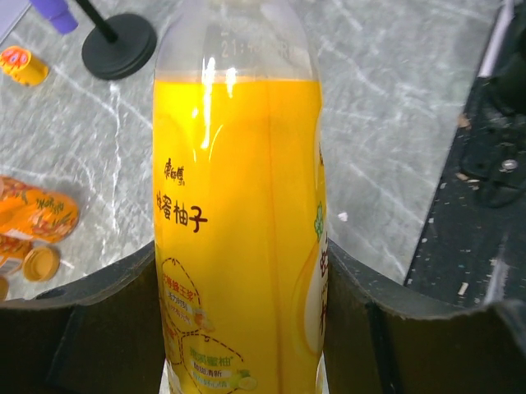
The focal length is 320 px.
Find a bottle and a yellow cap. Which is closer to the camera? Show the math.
Bottle: pixel (240, 211), depth ≈ 7.8 cm
Yellow cap: pixel (43, 260), depth ≈ 37.7 cm
Comparison: 7.8 < 37.7
Answer: bottle
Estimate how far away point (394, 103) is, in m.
0.354
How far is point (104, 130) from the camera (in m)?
0.430
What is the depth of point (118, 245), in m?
0.367
